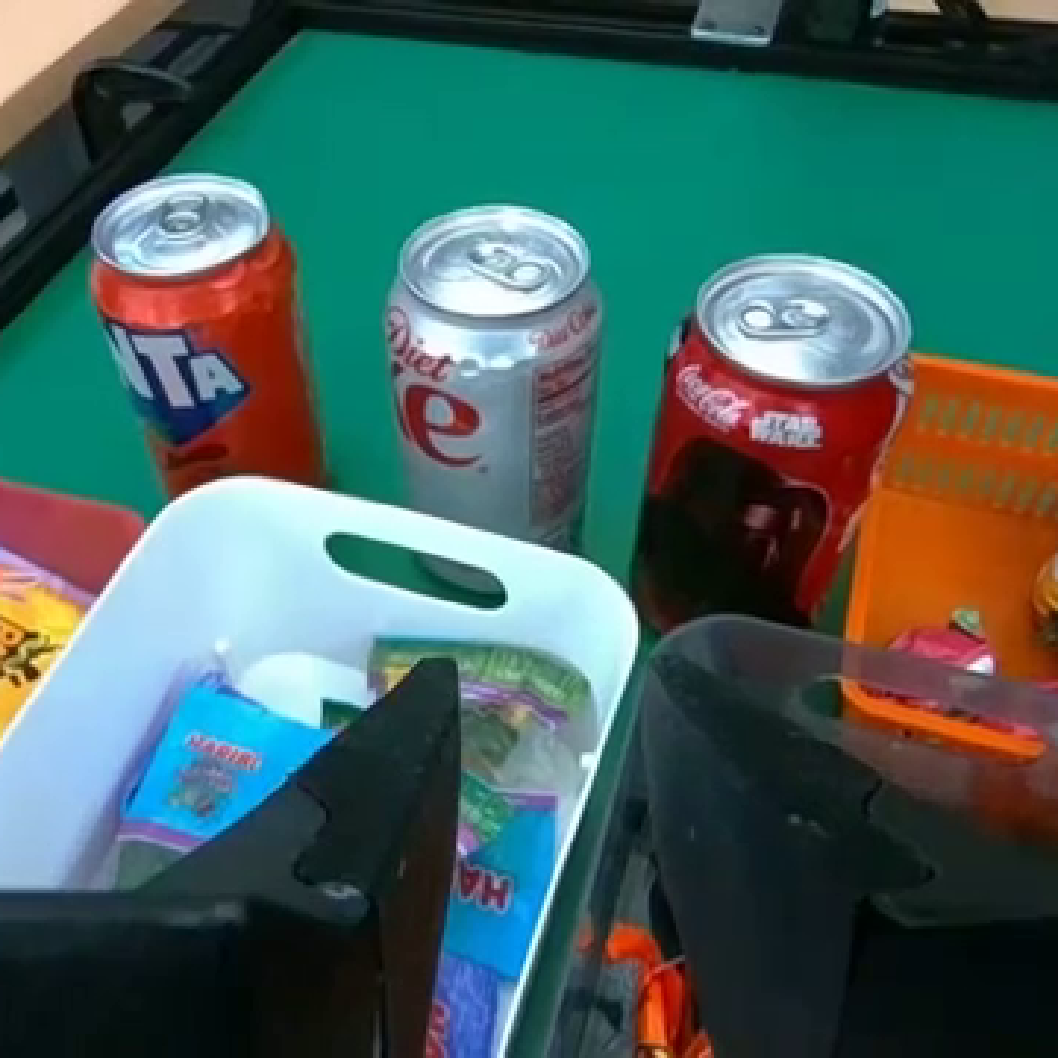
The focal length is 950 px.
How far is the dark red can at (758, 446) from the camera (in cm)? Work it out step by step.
Actual size ≈ 5.9 cm
Edge pixels: (655, 426), (877, 469)
Size in the image = √((877 − 655)² + (469 − 426)²) = 226 px
Distance = focal length × actual size / size in the image = 950 × 5.9 / 226 = 24.8 cm
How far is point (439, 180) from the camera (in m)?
0.533
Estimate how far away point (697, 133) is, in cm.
55.2
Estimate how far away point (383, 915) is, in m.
0.061
